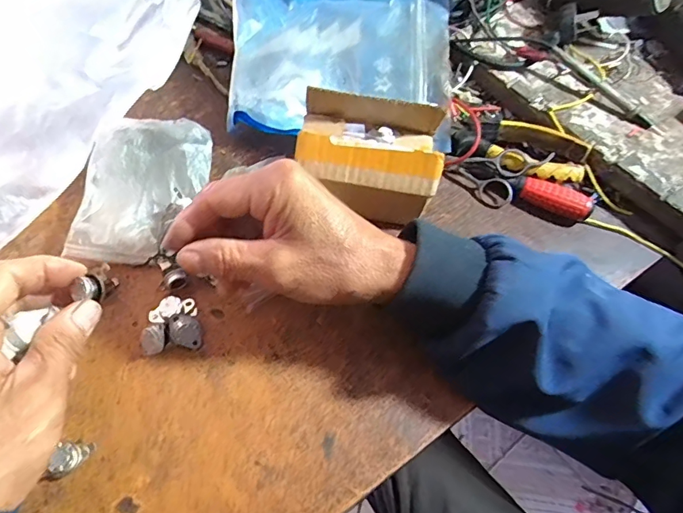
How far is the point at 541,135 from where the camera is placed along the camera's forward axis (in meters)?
0.432

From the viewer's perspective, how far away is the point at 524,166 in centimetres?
40.9

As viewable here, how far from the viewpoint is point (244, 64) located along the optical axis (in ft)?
1.320

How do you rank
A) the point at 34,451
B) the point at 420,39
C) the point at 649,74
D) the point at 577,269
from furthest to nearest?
the point at 649,74, the point at 420,39, the point at 577,269, the point at 34,451

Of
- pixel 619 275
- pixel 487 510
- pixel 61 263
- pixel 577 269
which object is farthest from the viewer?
pixel 487 510

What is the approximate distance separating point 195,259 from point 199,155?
140 mm

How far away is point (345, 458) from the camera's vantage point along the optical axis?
296 millimetres

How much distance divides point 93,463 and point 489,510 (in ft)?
1.519

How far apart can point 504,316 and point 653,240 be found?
243mm

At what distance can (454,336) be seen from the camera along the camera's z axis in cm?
28.4

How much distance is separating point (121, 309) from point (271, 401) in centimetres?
12.9

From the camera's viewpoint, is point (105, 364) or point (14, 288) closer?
point (14, 288)

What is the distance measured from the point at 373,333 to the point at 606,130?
0.977 feet

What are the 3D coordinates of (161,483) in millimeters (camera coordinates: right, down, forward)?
(-109, 137, 276)

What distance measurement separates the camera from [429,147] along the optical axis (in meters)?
0.378

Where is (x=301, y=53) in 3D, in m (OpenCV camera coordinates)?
(-0.038, -0.192, 0.432)

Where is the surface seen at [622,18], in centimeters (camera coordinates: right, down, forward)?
(30.7, -26.1, 51.4)

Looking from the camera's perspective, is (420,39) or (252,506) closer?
(252,506)

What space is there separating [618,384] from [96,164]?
39.6 centimetres

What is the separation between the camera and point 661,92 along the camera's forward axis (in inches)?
18.68

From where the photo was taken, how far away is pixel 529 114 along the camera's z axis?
1.515ft

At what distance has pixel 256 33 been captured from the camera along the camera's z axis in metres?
0.416
